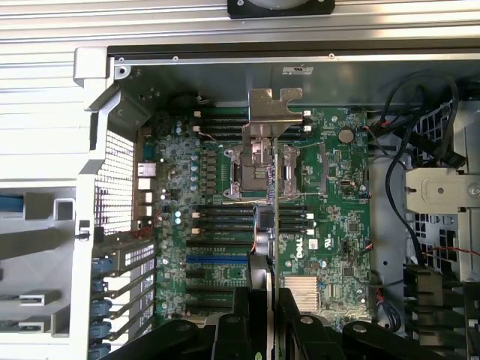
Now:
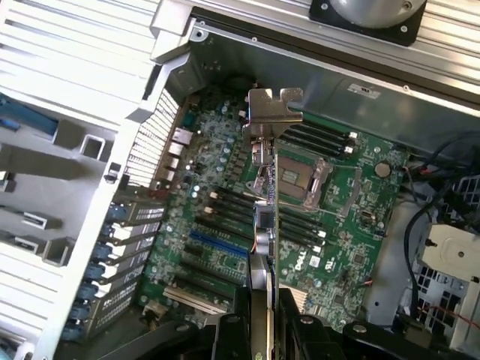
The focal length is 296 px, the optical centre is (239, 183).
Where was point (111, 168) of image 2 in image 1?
[81, 226]
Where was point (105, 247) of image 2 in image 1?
[103, 303]
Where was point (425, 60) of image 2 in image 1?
[350, 21]
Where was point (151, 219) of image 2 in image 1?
[143, 259]
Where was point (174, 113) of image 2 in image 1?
[131, 151]
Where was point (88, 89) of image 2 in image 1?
[44, 155]
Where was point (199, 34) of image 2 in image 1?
[122, 71]
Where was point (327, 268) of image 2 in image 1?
[327, 246]
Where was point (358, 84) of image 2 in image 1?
[289, 66]
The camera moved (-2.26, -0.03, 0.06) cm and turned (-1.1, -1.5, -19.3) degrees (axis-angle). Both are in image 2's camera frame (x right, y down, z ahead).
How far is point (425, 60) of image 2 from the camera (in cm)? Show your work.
Same point in image 1: (350, 21)
Lens distortion: small
Without the rotation = (350, 21) rotated by (1.1, 1.5, 19.3) degrees = (409, 60)
Disparity in x = 409 - 425 = -16 px
Pixels from centre = 409 - 239 = 170 px
Depth = (focal length * move right - pixels from centre * move ahead) / disparity = (296 * (-2.26) - 170 * 0.06) / (-16) = (-668.96 - 10.2) / (-16) = -679.16 / (-16) = 42.4 cm
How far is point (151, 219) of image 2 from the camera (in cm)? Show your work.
Same point in image 1: (143, 259)
Lens distortion: small
Without the rotation = (143, 259) rotated by (1.1, 1.5, 19.3) degrees = (133, 218)
Disparity in x = 133 - 151 = -18 px
Pixels from centre = 133 - 239 = -106 px
Depth = (focal length * move right - pixels from centre * move ahead) / disparity = (296 * (-2.26) - (-106) * 0.06) / (-18) = (-668.96 - (-6.36)) / (-18) = -662.6 / (-18) = 36.8 cm
